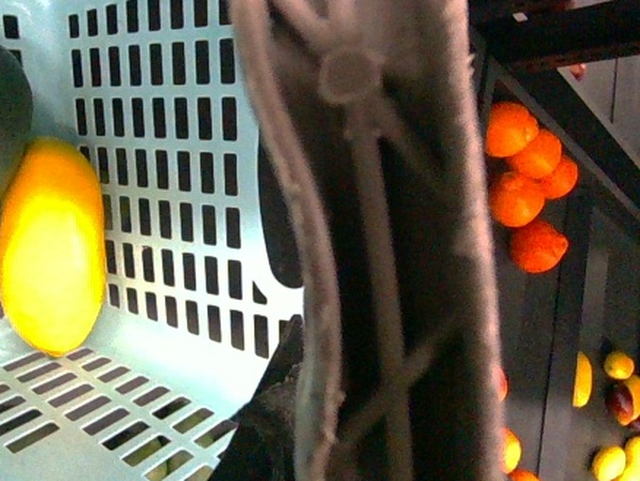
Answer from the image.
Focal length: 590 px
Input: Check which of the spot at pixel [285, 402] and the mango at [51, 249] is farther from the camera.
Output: mango at [51, 249]
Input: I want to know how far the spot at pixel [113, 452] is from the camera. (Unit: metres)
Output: 0.258
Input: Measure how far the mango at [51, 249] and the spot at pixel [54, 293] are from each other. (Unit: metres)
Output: 0.023
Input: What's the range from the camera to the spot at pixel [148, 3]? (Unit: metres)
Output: 0.278
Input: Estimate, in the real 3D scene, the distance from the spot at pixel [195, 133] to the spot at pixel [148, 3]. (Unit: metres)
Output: 0.068
